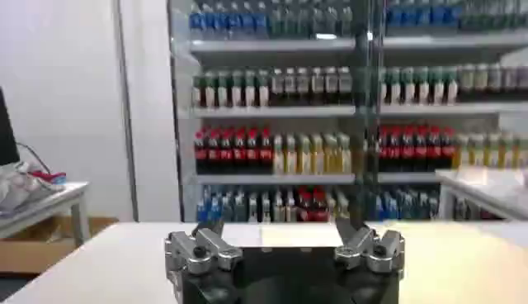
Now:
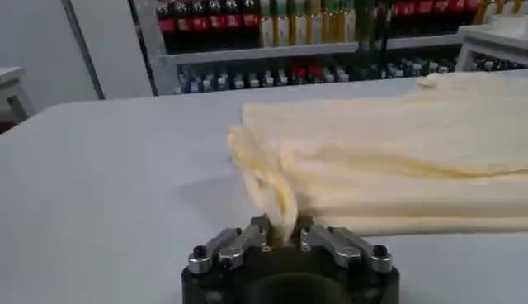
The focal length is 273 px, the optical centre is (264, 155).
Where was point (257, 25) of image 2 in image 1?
[271, 158]
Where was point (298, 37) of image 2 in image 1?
[304, 168]
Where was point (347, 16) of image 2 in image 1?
[344, 155]
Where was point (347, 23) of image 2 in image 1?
[344, 160]
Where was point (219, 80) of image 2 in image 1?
[237, 198]
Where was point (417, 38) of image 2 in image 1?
[404, 175]
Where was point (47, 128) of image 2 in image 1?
[109, 244]
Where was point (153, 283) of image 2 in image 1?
out of view
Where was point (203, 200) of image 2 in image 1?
out of view
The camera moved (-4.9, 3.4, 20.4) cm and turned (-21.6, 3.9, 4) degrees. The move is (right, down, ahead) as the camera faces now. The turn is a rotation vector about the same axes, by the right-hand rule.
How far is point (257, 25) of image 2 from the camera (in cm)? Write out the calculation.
In image 1: (271, 158)
Lens distortion: small
Corrected for the turn = (271, 158) rotated by (21.6, -3.9, -4) degrees = (248, 51)
Parallax in y = 51 - 25 = 26 px
Pixels from centre = 51 - 155 = -104 px
Depth = (focal length * move down - pixels from centre * move ahead) / parallax = (273 * 3.4 - (-104) * 20.4) / 26 = (928.2 - (-2121.6)) / 26 = 3049.8 / 26 = 117.3 cm
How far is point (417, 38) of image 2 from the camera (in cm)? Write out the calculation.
In image 1: (404, 175)
Lens distortion: small
Corrected for the turn = (404, 175) rotated by (21.6, -3.9, -4) degrees = (385, 61)
Parallax in x = 385 - 417 = -32 px
Pixels from centre = 385 - 264 = 121 px
Depth = (focal length * move right - pixels from centre * move ahead) / parallax = (273 * (-4.9) - 121 * 20.4) / (-32) = (-1337.7 - 2468.4) / (-32) = -3806.1 / (-32) = 118.9 cm
